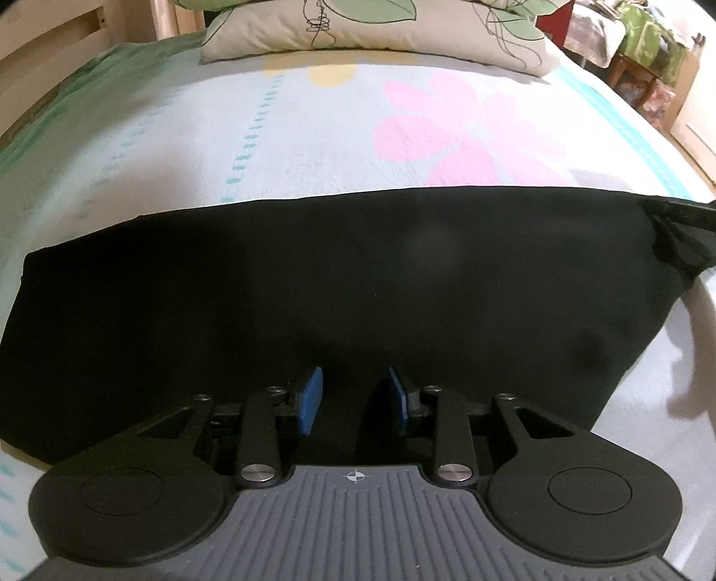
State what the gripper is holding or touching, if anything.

Nothing clearly gripped

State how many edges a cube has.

A cube has 12 edges.

The surface at (x=549, y=330) or the flowered bed sheet at (x=313, y=133): which one is farther away from the camera?

flowered bed sheet at (x=313, y=133)

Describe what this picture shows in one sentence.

A gripper faces a black cloth spread on a bed with a flower-patterned sheet, with a leaf-patterned pillow behind it.

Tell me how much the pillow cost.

I can't tell the pillow's price from a photo.

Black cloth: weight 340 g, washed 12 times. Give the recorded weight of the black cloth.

340 g

